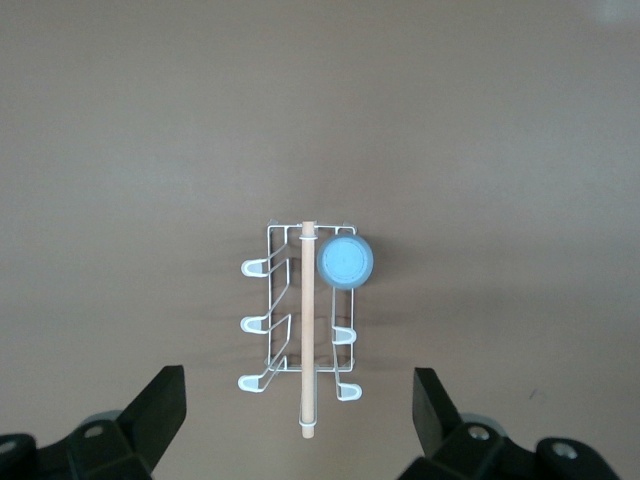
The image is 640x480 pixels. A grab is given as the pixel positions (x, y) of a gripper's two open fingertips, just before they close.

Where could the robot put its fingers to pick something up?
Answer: [[295, 324], [322, 324]]

